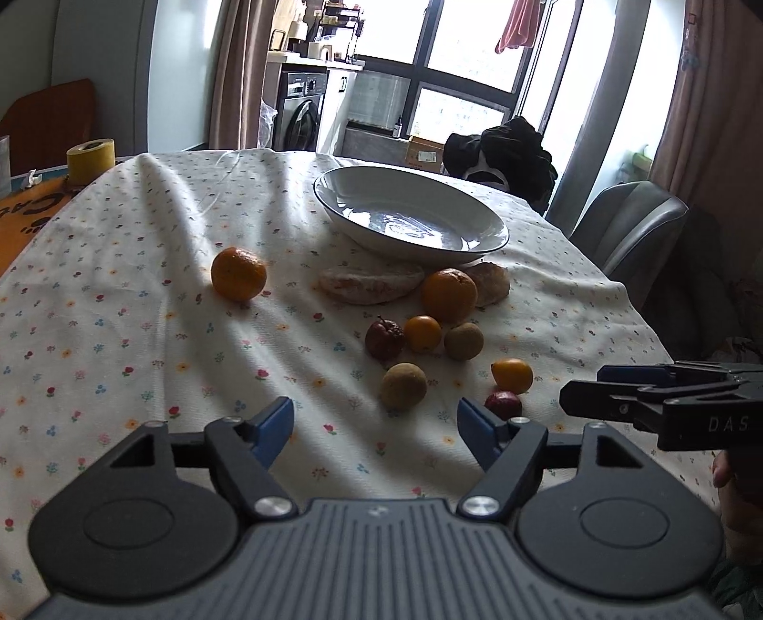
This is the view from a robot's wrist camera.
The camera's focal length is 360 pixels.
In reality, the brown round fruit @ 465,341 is 0.028 metres wide.
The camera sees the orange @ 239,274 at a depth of 0.220 metres.
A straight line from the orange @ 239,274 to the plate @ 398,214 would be 0.229 metres long.
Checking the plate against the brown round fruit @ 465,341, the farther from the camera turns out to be the plate.
